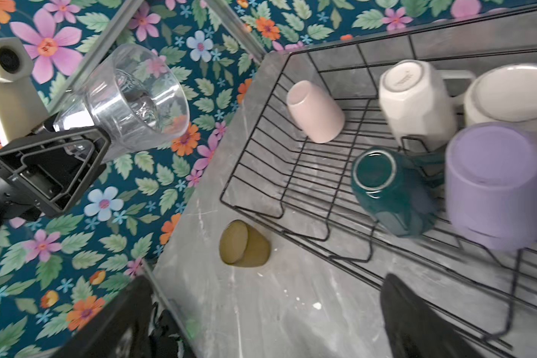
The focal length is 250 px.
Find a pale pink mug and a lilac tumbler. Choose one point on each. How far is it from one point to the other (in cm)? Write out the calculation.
Pale pink mug: pixel (315, 110), depth ≈ 44.9 cm
Lilac tumbler: pixel (497, 186), depth ≈ 20.1 cm
Gap in the image plane ≈ 12.3 cm
Depth gap = 44.9 − 20.1 = 24.8 cm
Total distance = √(gap in the image plane² + depth gap²) = √(12.3² + 24.8²) = 27.7 cm
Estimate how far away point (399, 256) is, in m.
0.353
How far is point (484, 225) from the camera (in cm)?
24.3
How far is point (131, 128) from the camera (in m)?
0.208
